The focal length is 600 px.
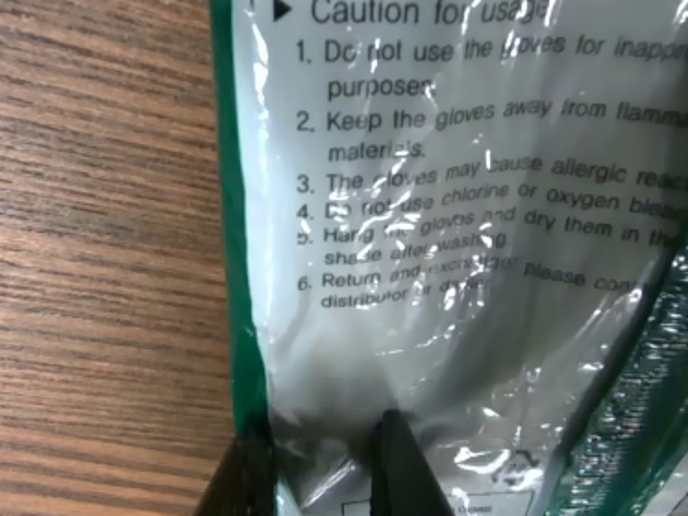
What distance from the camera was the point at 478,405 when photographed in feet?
0.299

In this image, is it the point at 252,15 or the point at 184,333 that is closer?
the point at 252,15

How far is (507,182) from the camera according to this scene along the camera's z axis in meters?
0.072

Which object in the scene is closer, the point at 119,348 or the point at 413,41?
the point at 413,41

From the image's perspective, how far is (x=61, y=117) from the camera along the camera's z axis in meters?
0.069

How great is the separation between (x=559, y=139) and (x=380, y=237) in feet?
0.078

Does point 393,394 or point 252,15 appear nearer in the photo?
point 252,15

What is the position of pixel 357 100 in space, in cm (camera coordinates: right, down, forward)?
(0.1, -1.7, 6.4)

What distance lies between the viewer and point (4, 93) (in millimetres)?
67

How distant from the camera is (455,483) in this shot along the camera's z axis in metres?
0.100

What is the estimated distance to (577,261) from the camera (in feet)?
0.260

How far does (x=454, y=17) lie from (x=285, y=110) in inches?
0.78

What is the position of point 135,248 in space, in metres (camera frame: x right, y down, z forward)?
(-0.028, -0.001, 0.079)

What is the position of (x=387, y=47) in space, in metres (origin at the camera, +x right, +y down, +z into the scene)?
(0.004, -0.022, 0.061)

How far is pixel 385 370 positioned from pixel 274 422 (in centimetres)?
1.8

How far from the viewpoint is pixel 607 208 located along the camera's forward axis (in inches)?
2.94

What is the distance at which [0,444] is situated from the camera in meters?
0.094

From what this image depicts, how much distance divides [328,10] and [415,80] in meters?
0.012

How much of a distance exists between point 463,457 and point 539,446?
0.47 inches

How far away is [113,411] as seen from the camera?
93 millimetres
